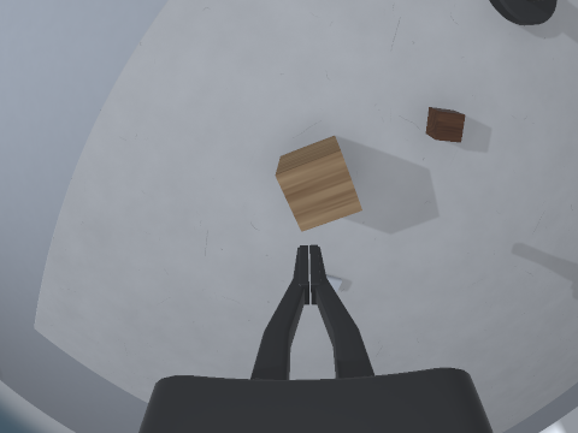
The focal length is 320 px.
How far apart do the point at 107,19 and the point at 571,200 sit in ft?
4.41

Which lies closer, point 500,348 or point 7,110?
point 500,348

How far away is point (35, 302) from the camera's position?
1538mm

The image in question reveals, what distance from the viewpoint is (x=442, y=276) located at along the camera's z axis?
362 mm

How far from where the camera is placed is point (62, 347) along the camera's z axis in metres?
0.49

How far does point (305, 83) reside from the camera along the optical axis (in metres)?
0.27

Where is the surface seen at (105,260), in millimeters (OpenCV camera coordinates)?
(-249, 59, 378)

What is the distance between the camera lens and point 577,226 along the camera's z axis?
0.32 metres

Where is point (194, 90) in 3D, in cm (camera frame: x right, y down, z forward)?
(-9.1, -12.0, 27.8)

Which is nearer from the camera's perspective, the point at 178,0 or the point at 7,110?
the point at 178,0

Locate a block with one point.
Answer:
[317, 184]

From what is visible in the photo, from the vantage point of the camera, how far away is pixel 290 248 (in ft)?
1.16

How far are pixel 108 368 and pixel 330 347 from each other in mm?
437

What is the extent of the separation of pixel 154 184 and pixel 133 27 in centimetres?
91.0

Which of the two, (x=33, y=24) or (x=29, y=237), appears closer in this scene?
(x=33, y=24)

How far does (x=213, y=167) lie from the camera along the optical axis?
0.31m

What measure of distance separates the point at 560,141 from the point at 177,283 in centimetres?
51.0

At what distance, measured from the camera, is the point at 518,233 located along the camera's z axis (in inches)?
12.98
